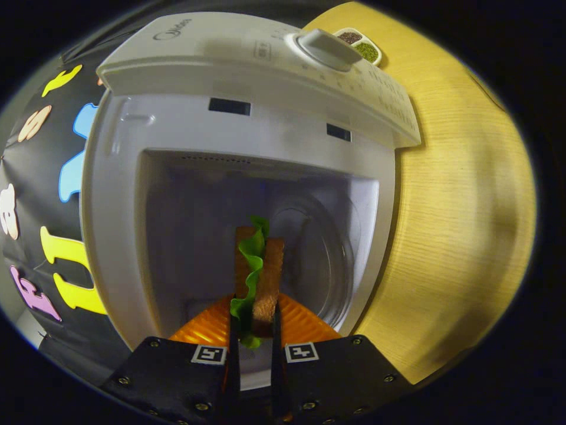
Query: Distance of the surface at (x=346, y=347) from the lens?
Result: about 6.0 centimeters
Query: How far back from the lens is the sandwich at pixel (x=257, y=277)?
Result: about 11.3 centimeters
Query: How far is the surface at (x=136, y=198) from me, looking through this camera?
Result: about 7.1 centimeters
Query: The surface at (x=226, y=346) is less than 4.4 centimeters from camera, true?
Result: no
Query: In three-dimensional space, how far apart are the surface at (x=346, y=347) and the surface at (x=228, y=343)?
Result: about 5.7 centimeters
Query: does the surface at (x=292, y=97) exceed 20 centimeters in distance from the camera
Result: no
